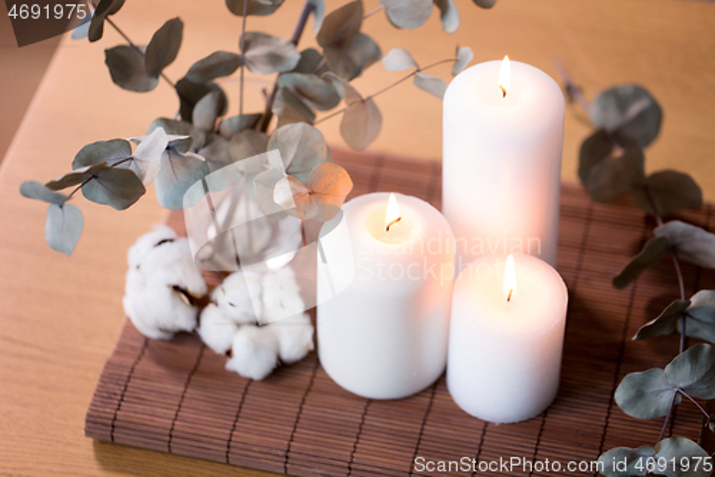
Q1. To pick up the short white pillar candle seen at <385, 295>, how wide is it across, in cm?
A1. 7 cm

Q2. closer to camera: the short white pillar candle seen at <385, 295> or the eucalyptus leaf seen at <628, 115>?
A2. the short white pillar candle

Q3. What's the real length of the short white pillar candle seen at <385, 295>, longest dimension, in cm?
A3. 11 cm

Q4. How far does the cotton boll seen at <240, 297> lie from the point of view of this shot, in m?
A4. 0.74 m

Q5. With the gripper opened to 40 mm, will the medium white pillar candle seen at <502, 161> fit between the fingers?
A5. no

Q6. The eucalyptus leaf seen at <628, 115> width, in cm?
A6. 4 cm

